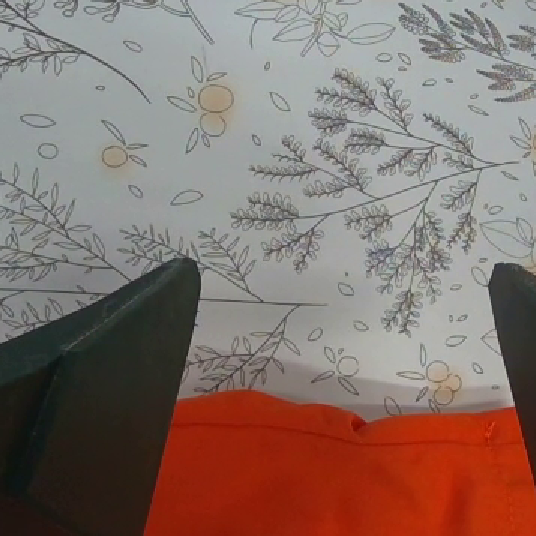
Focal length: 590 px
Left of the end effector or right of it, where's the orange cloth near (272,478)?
left
